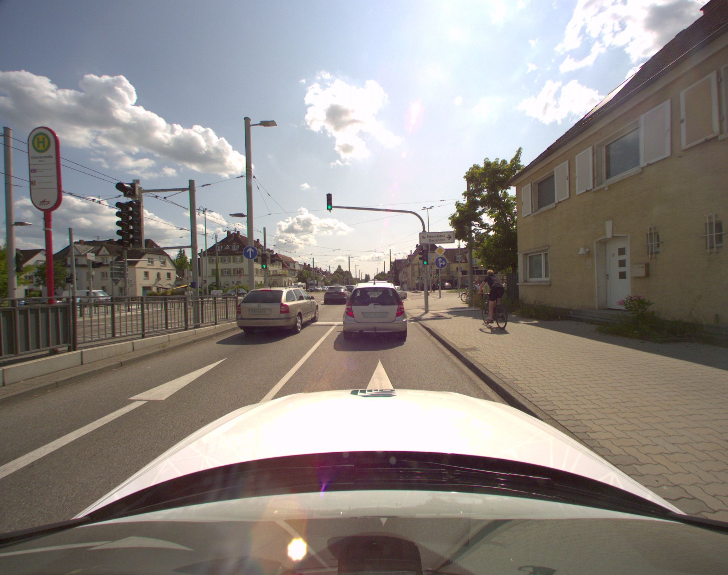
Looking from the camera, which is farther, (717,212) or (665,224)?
(665,224)

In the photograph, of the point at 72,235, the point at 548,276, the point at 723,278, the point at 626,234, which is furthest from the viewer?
the point at 72,235

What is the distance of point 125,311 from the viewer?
586 centimetres

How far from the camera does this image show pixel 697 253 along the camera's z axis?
6.02 m

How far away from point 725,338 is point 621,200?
14.1 feet

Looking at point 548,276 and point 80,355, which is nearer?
point 80,355

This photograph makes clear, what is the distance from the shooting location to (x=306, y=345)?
685 cm

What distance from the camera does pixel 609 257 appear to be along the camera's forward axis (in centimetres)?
851

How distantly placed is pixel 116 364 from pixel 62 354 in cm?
73

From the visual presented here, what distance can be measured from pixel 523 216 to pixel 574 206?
9.91ft

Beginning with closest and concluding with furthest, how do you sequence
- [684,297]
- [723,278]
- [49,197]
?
[49,197], [723,278], [684,297]

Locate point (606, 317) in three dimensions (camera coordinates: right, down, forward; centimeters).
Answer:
(680, 91, 781)

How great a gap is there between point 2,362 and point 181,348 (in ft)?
8.88

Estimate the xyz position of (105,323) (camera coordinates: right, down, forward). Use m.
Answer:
(-5.23, 0.75, 5.41)

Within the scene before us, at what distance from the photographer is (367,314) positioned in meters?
7.07

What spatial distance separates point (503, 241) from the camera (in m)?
16.2

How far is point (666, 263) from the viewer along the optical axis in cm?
664

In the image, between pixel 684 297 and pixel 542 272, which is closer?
pixel 684 297

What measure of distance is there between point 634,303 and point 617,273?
2.59 metres

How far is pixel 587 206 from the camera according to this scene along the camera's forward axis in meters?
8.85

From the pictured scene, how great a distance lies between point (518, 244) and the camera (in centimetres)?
1279

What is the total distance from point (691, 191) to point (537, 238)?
17.7ft

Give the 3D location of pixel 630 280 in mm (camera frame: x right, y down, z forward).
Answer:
(7221, -145, 7522)
